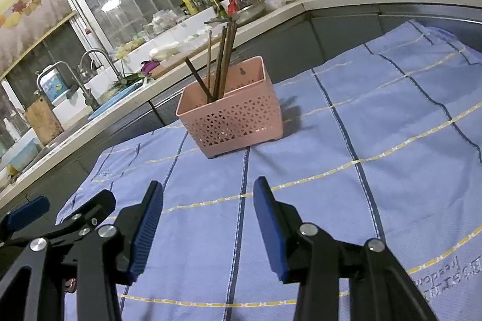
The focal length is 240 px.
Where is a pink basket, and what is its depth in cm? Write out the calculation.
Location: (245, 118)
Edge pixels: (186, 128), (275, 94)
Apparent size = √((275 − 186)² + (128 − 94)²) = 95 px
Physical size ≈ 16.1 cm
Distance = focal length × physical size / apparent size = 240 × 16.1 / 95 = 40.7 cm
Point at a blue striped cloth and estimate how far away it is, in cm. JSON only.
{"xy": [383, 148], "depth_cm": 24.9}
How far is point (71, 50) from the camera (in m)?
1.253
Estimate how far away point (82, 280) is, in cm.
5.3
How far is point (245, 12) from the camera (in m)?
0.999
